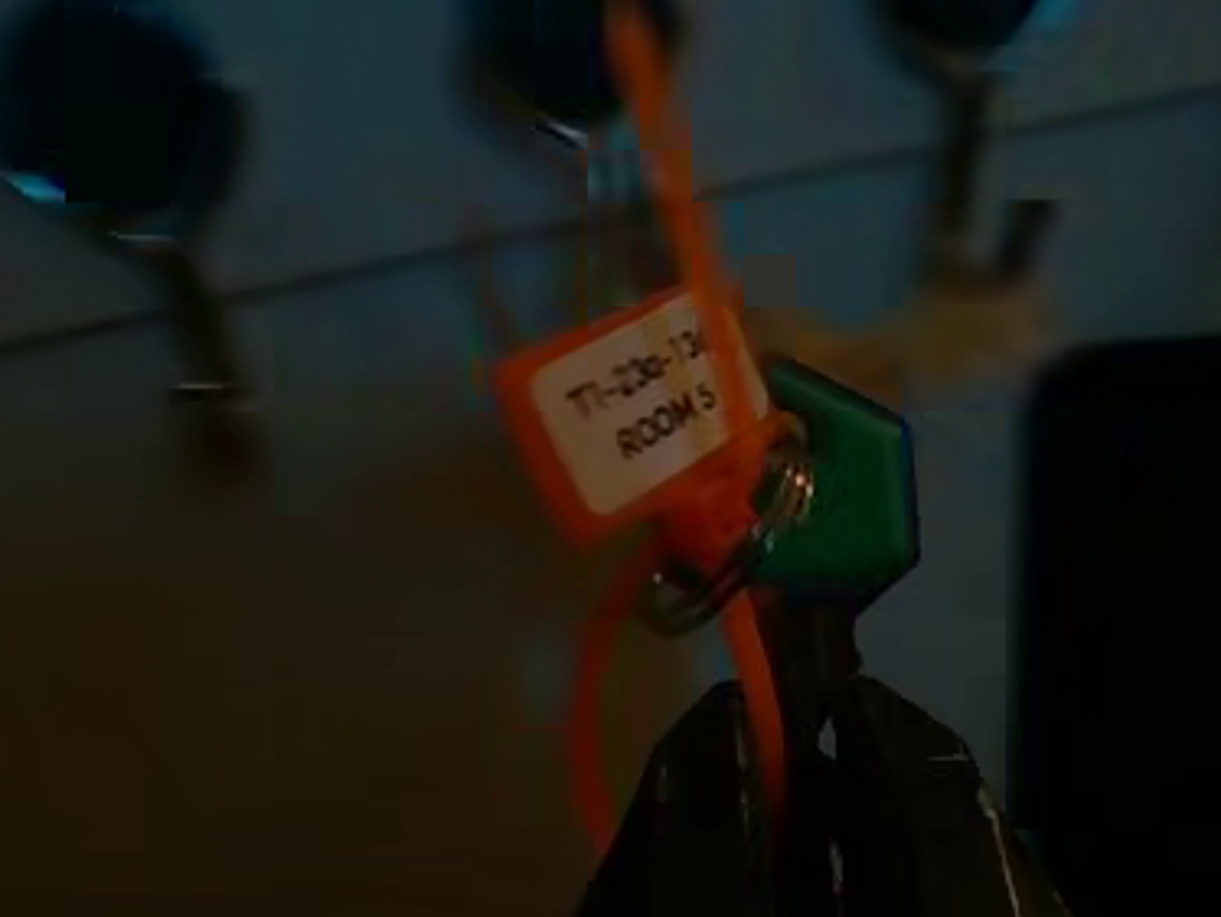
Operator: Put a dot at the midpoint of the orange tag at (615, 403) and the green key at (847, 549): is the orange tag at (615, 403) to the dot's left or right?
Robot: left
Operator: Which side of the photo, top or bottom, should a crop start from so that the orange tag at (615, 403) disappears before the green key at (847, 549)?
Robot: top
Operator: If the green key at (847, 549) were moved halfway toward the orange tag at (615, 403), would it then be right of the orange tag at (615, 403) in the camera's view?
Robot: yes
